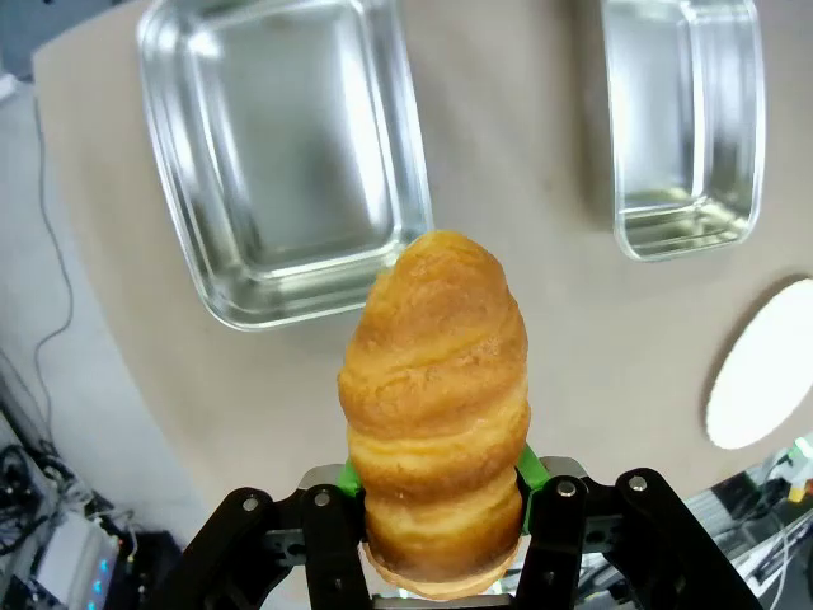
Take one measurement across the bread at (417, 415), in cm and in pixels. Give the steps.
Real size ≈ 4.4 cm
Endpoints: (347, 418), (528, 411)
Apparent size = √((528 − 347)² + (418 − 411)²) = 181 px
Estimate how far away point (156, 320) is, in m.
0.29
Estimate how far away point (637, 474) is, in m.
0.10
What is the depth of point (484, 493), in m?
0.10
